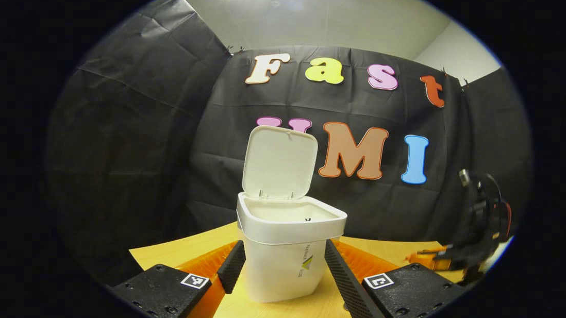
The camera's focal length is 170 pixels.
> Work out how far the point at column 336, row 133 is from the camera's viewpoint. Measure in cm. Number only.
77.0
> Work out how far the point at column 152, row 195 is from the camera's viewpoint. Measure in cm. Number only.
61.3
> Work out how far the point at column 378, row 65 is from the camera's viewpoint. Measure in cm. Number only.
70.5
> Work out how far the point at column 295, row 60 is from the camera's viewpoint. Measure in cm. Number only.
87.1
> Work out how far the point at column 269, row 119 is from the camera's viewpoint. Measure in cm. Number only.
87.6
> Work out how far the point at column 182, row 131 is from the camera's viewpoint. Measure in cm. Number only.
79.8
